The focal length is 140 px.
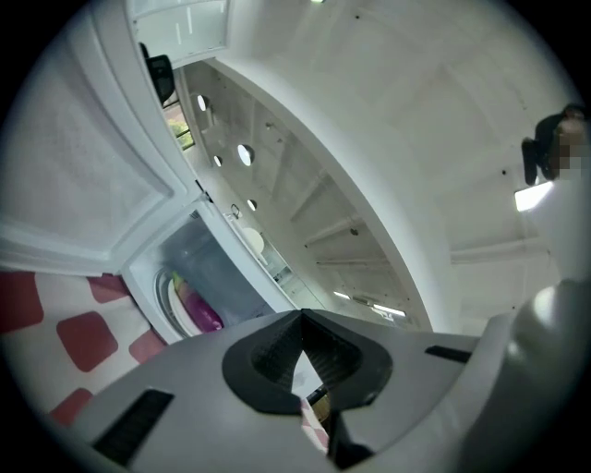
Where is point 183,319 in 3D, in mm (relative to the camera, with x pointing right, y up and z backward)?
(-235, -163, -216)

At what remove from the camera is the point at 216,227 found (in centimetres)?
22.5

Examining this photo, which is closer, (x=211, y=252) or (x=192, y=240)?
(x=192, y=240)

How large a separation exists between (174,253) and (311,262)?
5.86 meters

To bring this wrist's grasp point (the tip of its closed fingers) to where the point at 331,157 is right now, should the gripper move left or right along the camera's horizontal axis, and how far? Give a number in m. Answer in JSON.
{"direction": "right", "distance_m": 0.345}

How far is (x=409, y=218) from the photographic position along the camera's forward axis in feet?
4.95

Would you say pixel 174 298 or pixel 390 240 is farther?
pixel 390 240

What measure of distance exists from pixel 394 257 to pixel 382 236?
29.5cm

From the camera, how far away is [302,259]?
603.2 centimetres

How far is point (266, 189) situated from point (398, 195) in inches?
186.11

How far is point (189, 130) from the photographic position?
11.757 ft

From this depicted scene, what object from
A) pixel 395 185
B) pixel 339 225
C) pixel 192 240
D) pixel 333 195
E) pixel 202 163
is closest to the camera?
pixel 192 240

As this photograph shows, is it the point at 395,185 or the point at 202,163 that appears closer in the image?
the point at 395,185

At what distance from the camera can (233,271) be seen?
45.4cm

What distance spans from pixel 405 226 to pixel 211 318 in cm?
196.3

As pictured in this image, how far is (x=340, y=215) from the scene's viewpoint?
345.5 cm

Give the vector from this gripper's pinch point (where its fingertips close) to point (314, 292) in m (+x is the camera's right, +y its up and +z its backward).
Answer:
(0.787, -2.389, -6.124)

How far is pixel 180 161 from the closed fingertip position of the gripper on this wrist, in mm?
215

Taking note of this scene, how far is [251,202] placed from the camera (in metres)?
5.31

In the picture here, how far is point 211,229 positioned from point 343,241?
395.6 centimetres

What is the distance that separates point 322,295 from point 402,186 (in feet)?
19.09

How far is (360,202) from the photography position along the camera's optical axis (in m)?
1.37

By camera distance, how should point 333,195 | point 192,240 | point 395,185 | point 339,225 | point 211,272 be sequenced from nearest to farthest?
point 192,240
point 211,272
point 395,185
point 333,195
point 339,225

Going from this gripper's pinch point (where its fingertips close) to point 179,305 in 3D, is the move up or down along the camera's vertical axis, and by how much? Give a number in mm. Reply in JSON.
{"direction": "down", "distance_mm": 88}

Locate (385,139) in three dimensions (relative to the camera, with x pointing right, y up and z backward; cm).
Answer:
(132.3, 152.1, -161.1)

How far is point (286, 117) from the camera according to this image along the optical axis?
1299 millimetres

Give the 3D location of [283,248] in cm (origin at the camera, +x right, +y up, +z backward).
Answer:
(-61.3, -38.0, -590.7)
